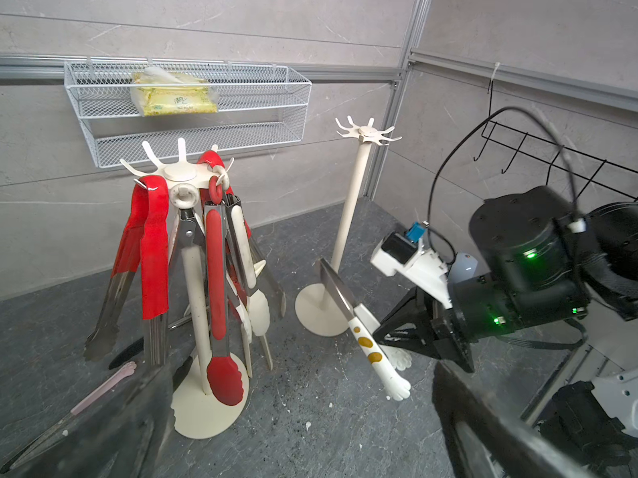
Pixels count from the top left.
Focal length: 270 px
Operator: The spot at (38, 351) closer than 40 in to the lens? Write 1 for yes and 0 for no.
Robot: 1
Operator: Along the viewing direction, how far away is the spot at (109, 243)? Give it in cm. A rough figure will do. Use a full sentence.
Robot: The distance from the camera to the spot at (109, 243) is 63 cm.
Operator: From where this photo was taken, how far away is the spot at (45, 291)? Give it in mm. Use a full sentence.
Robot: Along the camera's viewing axis, the spot at (45, 291) is 562 mm out.
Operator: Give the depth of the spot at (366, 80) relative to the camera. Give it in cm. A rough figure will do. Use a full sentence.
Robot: The spot at (366, 80) lies at roughly 83 cm from the camera.
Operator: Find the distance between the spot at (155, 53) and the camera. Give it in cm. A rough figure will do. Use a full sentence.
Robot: From the lens, the spot at (155, 53) is about 49 cm away.
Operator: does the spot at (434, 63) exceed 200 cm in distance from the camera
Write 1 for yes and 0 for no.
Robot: 0
